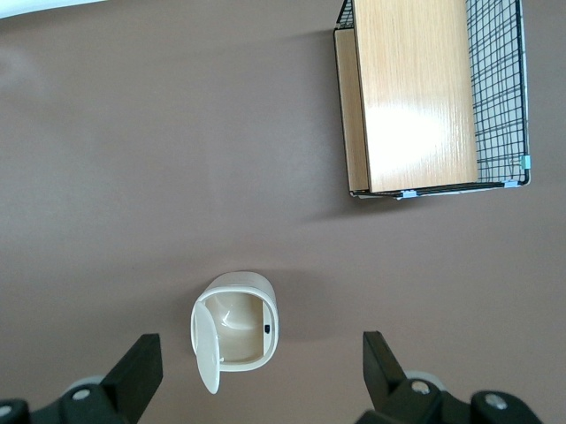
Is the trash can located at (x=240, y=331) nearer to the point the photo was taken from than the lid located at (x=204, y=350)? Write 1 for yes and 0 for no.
0

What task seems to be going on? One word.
Grasping

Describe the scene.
A small white container with its lid swung open sits on a plain brownish-grey surface, between two black gripper fingers at the bottom of the view. At the upper right is a black wire rack or basket with light wood-look panels and small pale blue pieces along its edge. A bit of something white shows in the top left corner.

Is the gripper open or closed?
Open

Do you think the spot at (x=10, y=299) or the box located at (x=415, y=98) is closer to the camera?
box located at (x=415, y=98)

